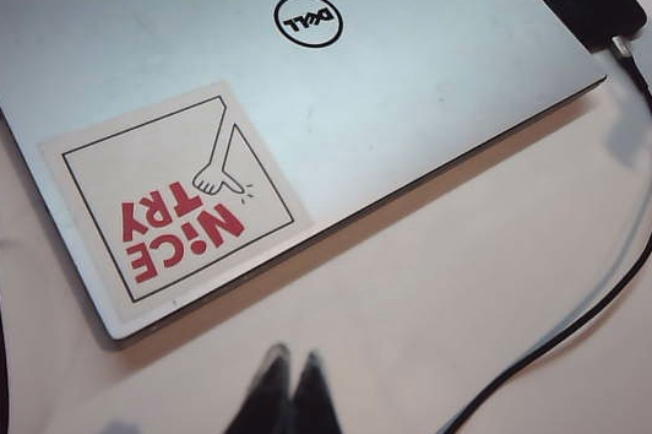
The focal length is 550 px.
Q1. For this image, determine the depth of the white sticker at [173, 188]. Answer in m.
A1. 0.254 m

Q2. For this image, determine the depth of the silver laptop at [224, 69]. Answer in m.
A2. 0.291 m

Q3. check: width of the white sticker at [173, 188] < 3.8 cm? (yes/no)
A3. no

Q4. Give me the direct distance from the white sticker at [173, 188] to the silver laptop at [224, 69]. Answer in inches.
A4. 2.8 in

